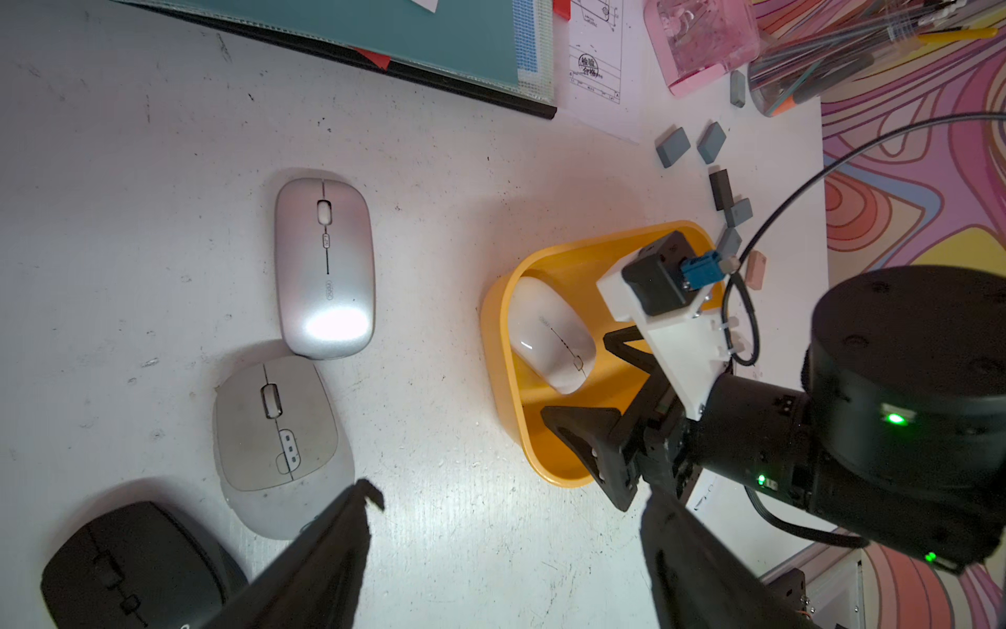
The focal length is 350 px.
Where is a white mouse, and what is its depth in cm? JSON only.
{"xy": [550, 337], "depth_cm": 28.8}
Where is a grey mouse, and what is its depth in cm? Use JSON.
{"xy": [323, 217], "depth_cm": 22.3}
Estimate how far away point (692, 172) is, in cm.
41.9
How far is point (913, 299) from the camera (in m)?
0.137
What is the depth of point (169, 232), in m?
0.205
